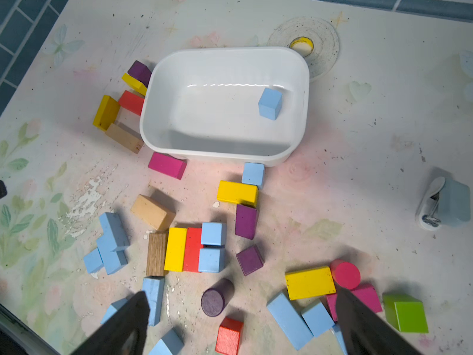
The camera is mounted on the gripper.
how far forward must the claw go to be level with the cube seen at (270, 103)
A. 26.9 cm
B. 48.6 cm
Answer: A. 26.9 cm
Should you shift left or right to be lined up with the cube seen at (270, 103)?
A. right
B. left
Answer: A. right
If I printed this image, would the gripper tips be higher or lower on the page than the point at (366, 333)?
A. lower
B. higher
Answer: B. higher
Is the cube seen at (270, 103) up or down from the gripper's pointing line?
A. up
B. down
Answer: A. up
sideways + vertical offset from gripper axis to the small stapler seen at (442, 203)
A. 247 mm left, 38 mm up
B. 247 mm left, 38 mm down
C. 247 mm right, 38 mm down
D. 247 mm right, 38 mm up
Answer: C. 247 mm right, 38 mm down
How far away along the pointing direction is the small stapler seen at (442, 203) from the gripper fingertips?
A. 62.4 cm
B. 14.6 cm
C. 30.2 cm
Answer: B. 14.6 cm
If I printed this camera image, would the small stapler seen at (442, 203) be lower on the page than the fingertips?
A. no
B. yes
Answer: A. no
